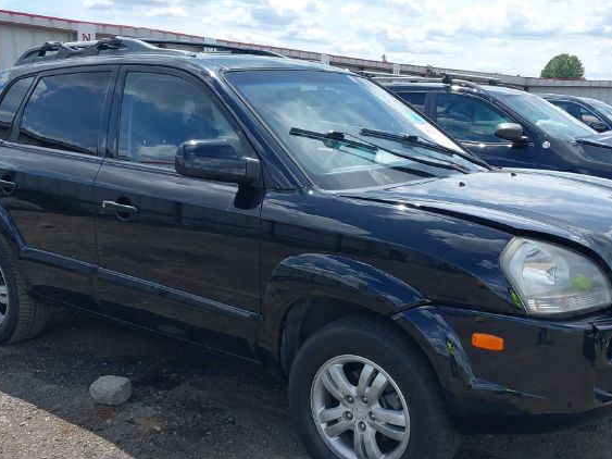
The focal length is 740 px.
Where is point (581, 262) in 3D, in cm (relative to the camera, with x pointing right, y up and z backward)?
(108, -13, -286)

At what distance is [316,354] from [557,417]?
1.03 metres

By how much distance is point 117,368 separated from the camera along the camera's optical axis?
4710mm

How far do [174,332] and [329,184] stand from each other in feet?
4.07

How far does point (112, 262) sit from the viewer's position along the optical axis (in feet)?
13.5

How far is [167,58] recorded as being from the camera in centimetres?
405

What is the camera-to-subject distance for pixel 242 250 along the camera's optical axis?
3.49 meters

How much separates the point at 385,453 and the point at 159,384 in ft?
5.62

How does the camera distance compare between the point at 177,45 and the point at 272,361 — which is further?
the point at 177,45

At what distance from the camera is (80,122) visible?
442 centimetres

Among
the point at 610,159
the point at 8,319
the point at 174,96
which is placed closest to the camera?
the point at 174,96

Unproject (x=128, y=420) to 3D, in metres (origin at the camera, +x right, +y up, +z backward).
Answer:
(-0.96, -1.04, -3.98)

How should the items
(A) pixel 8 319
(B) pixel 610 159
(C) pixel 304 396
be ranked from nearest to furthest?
(C) pixel 304 396, (A) pixel 8 319, (B) pixel 610 159

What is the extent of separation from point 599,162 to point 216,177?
5066 millimetres

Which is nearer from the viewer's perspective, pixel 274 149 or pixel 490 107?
pixel 274 149

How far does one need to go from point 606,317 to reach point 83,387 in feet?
9.98

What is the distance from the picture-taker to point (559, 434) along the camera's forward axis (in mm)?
3819

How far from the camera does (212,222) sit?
3598 mm

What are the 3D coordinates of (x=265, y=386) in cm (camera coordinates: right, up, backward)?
(-24, -95, -442)

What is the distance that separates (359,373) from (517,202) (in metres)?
1.04

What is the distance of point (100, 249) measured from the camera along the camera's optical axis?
417 cm

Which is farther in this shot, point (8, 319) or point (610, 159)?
point (610, 159)

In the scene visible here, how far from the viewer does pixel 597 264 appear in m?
2.89
